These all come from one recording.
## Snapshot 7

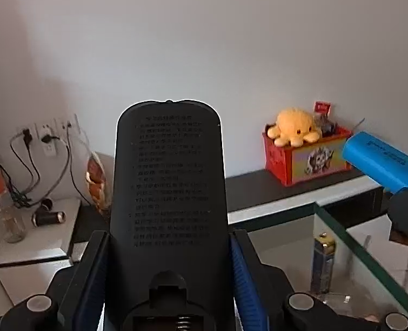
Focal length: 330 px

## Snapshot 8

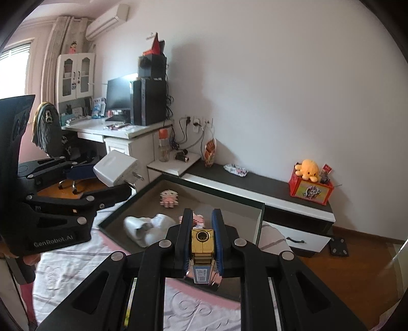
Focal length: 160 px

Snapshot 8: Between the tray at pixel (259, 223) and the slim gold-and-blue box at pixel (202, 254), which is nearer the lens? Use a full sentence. Between the tray at pixel (259, 223) and the slim gold-and-blue box at pixel (202, 254), the nearer to the camera turns out to be the slim gold-and-blue box.
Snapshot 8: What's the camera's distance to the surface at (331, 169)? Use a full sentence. The estimated depth of the surface at (331, 169) from the camera is 0.963 m.
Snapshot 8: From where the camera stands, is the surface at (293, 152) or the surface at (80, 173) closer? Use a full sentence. When the surface at (293, 152) and the surface at (80, 173) are compared by distance to the camera, the closer is the surface at (80, 173).
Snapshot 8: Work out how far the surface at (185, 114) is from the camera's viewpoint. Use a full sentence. The surface at (185, 114) lies at roughly 1.306 m from the camera.
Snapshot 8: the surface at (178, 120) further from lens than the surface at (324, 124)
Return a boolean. True
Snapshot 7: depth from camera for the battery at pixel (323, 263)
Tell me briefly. The depth of the battery at pixel (323, 263) is 0.324 m.
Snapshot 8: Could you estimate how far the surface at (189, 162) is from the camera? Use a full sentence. As far as I can tell, the surface at (189, 162) is 1.260 m from the camera.
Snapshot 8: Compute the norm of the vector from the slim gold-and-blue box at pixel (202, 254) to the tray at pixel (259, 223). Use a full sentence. Measured point to point, the slim gold-and-blue box at pixel (202, 254) and the tray at pixel (259, 223) are 0.265 m apart.
